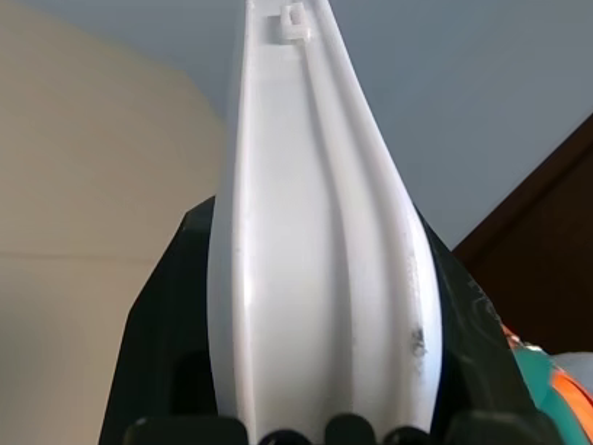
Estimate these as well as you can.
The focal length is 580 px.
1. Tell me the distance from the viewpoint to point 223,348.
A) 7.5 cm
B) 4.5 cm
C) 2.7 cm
A
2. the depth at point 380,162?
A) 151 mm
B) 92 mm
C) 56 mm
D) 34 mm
B
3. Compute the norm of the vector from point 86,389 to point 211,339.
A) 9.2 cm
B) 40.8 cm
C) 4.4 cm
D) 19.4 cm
B
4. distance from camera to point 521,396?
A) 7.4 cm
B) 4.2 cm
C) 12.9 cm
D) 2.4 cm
A
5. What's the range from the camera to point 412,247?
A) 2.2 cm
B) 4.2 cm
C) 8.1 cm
C
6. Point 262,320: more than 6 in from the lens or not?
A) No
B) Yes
A
